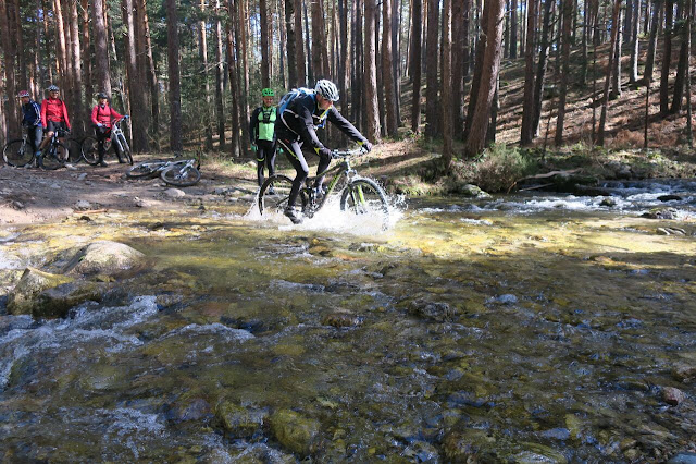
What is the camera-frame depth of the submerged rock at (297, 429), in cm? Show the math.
Edge pixels: (268, 421), (317, 441)
True size across the line of sight ≈ 26.8 cm
Size in the image = sqrt((317 - 268)^2 + (441 - 421)^2) = 53 px
Focal length ≈ 470 px
Distance = focal length * true size / size in the image = 470 * 26.8 / 53 = 237.7 cm
